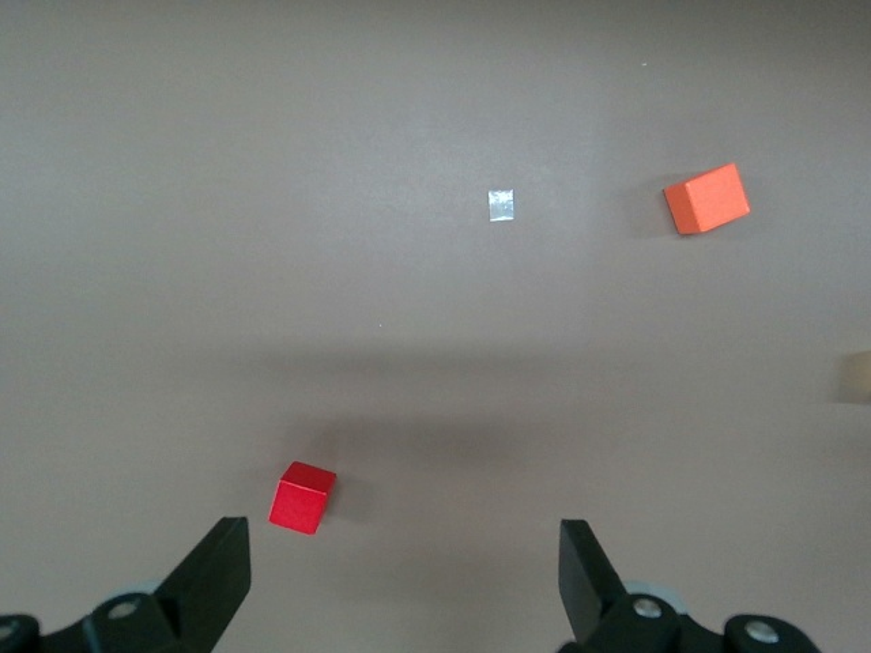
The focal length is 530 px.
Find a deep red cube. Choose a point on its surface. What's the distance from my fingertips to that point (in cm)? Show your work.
Where the fingertips would meet: pixel (406, 531), depth ≈ 16.4 cm
Deep red cube: pixel (304, 490), depth ≈ 51.0 cm
Forward = object depth - fingertip depth = 51.0 - 16.4 = 34.6 cm
Right of the fingertips ≈ -12.1 cm
Down from the fingertips ≈ 9.1 cm
Distance = sqrt(forward^2 + right^2 + down^2) = sqrt(34.6^2 + (-12.1)^2 + 9.1^2) = 37.8 cm
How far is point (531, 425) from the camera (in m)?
0.55
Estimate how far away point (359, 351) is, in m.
0.54
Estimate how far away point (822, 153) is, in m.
0.52
